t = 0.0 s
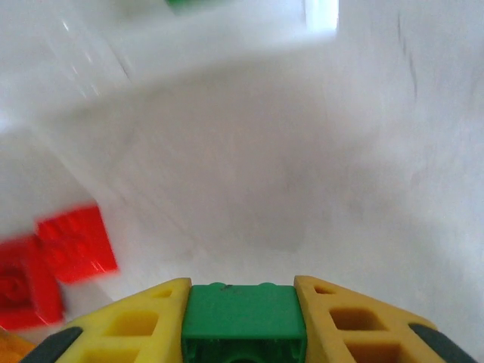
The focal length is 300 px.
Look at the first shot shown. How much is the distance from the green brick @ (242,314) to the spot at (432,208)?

13.9 cm

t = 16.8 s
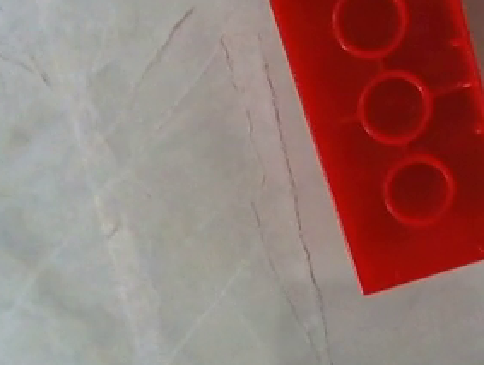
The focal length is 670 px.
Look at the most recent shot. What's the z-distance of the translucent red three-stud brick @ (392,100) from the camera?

11.8 cm

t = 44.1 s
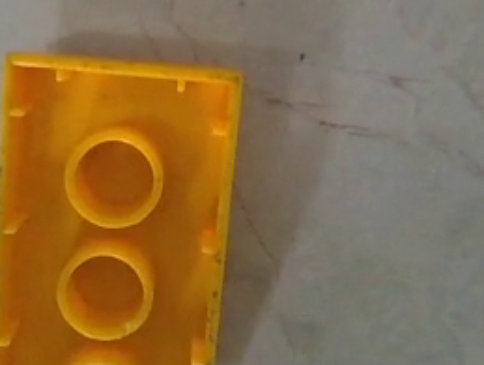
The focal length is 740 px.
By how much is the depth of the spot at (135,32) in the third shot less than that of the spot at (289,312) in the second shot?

4.5 cm

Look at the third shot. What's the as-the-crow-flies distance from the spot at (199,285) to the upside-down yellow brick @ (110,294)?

1.2 cm

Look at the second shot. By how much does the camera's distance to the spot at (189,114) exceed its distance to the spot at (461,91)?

2.8 cm

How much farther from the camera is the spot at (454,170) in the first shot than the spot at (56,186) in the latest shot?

6.0 cm

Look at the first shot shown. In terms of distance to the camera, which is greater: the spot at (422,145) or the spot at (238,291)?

the spot at (422,145)

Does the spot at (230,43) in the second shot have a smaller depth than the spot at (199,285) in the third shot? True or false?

false

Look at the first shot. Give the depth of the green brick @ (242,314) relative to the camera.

7.4 cm

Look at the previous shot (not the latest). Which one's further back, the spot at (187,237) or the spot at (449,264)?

the spot at (187,237)

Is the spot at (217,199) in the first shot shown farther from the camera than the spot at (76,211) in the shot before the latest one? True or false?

true

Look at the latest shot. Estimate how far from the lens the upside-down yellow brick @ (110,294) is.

10.4 cm

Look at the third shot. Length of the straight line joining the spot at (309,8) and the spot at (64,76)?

3.7 cm

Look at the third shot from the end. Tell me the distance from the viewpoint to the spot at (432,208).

16.2 cm

